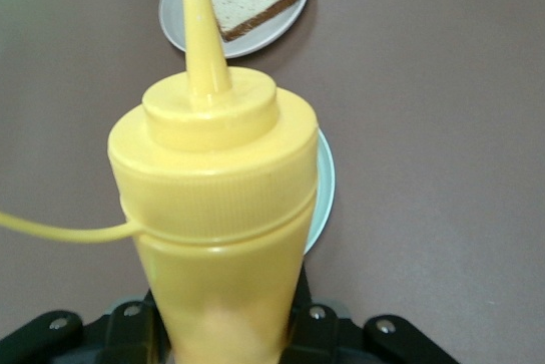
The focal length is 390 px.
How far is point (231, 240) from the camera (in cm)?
9.9
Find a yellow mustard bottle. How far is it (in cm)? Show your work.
Pixel: (212, 158)
Edge pixels: (115, 176), (316, 176)
Span in pixels = 316 - 115 = 201 px
Real span ≈ 5.2 cm
Distance from the camera = focal length · real span / span in pixels = 390 · 5.2 / 201 = 10.1 cm
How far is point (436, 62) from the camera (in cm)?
39.9
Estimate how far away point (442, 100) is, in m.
0.38
